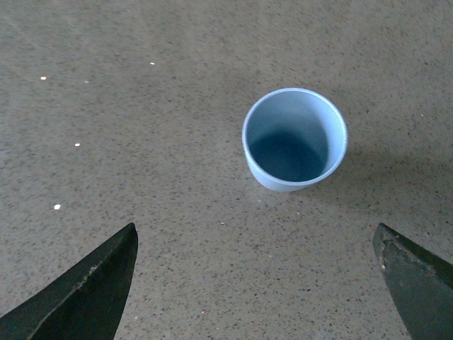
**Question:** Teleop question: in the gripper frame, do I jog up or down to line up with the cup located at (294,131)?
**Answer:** down

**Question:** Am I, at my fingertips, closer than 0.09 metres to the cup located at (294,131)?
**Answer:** no

